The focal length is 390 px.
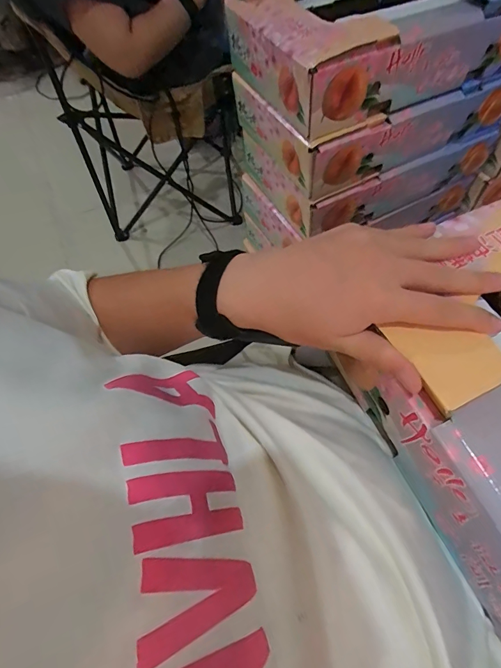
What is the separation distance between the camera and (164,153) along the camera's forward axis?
991mm

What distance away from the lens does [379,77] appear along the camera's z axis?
48.9 cm

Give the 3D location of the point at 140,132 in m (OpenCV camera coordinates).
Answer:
(-0.324, -0.600, 1.135)

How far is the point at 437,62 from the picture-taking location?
1.674 ft

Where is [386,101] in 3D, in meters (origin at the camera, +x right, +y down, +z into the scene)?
(0.192, -0.327, 0.522)

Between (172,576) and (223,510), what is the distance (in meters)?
0.041

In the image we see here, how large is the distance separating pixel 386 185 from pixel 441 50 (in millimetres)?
198

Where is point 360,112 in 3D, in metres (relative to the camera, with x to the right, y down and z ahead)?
(0.153, -0.308, 0.517)

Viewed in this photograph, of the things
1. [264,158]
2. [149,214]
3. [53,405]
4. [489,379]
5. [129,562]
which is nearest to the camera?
[129,562]

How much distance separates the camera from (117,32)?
77.5cm

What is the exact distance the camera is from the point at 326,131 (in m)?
0.512

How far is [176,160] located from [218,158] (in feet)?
1.442

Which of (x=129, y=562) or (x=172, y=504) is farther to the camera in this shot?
(x=172, y=504)

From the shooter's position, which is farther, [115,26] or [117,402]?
[115,26]

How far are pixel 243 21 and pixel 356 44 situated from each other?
19.4 cm

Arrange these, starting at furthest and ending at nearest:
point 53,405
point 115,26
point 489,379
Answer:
1. point 115,26
2. point 489,379
3. point 53,405

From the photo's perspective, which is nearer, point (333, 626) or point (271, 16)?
point (333, 626)

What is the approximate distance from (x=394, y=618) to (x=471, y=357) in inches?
6.07

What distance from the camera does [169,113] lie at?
0.934 m

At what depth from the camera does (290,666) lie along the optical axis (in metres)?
0.197

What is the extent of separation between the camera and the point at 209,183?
4.445 ft

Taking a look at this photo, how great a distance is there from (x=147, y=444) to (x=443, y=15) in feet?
2.166

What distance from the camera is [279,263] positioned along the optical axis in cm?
28.3
